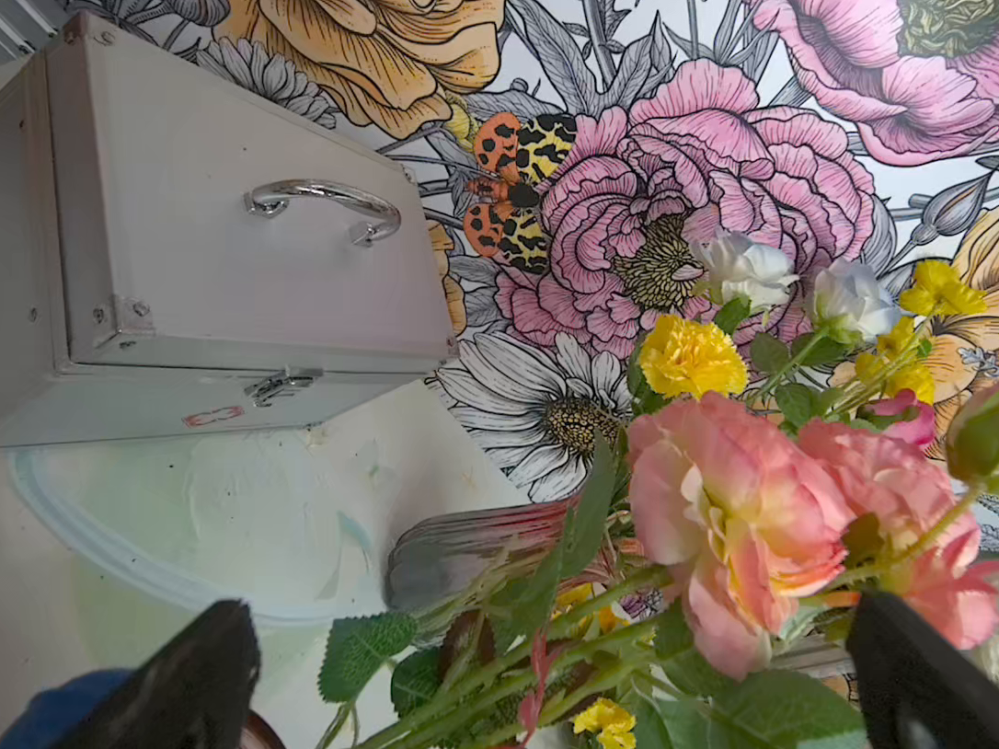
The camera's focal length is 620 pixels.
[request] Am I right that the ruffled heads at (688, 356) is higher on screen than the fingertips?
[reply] yes
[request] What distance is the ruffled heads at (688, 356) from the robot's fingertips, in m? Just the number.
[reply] 0.297
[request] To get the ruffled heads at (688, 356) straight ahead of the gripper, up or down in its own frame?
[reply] down
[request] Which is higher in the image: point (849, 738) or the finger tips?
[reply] the finger tips
